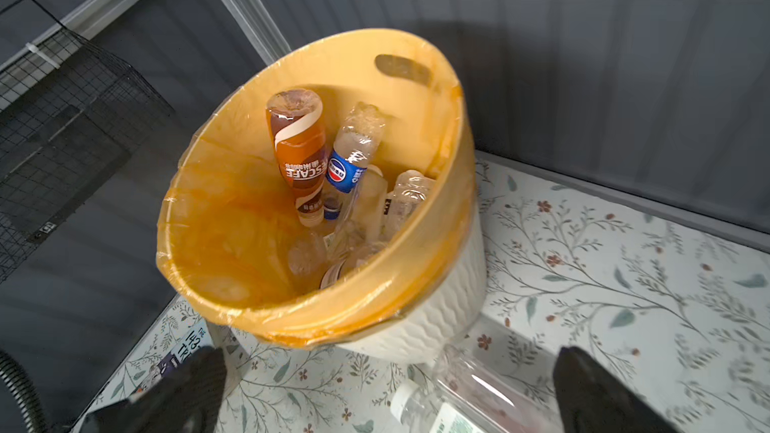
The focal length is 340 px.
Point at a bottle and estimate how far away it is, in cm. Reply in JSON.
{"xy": [295, 108], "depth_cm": 35.0}
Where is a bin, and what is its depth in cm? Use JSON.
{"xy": [409, 299], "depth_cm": 23.7}
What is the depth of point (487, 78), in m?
0.466
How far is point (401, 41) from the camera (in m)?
0.314
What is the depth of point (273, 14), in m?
0.637
